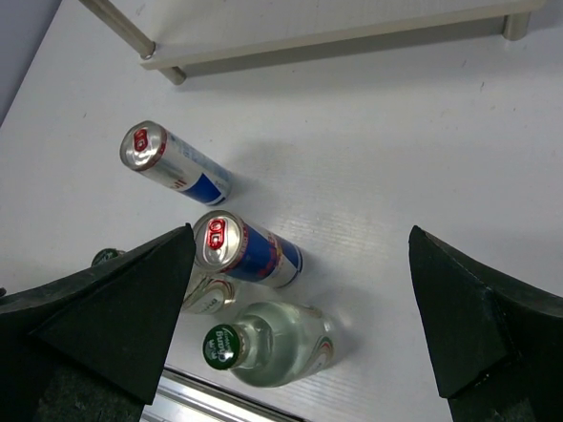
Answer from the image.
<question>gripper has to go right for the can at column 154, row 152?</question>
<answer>no</answer>
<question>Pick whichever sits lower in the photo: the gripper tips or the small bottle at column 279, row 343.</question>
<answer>the small bottle at column 279, row 343</answer>
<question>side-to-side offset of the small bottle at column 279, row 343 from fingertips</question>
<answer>left: 1.9 cm</answer>
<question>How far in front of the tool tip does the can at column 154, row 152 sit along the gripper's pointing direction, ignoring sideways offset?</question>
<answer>about 17.5 cm</answer>
